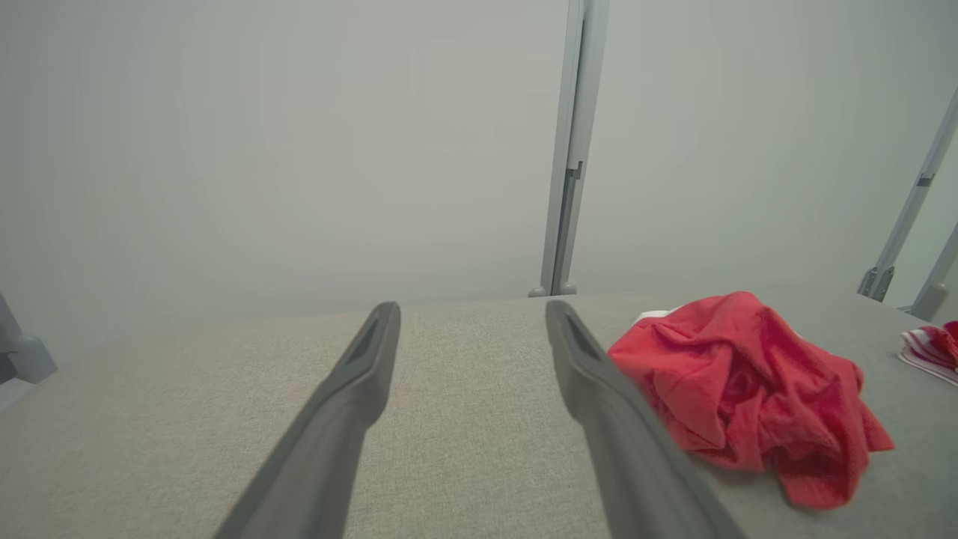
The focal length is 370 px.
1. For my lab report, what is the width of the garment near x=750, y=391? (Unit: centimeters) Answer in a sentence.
It's about 9.4 cm across.
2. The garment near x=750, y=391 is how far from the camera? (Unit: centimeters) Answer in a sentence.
I'd say 20.7 cm.
